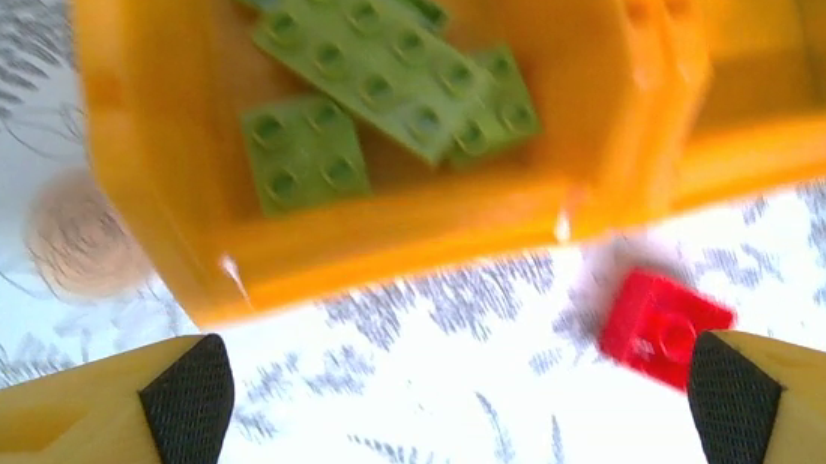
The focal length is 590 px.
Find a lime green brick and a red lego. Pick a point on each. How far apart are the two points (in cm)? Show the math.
Lime green brick: at (304, 152), depth ≈ 16.9 cm
Red lego: at (658, 317), depth ≈ 18.6 cm
Gap in the image plane ≈ 12.1 cm
Depth gap = 18.6 − 16.9 = 1.7 cm
Distance = √(gap in the image plane² + depth gap²) = √(12.1² + 1.7²) = 12.2 cm
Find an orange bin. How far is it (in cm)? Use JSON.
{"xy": [634, 6], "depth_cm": 13.2}
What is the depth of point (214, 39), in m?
0.18
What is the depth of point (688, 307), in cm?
18.8
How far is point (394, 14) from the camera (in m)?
0.17
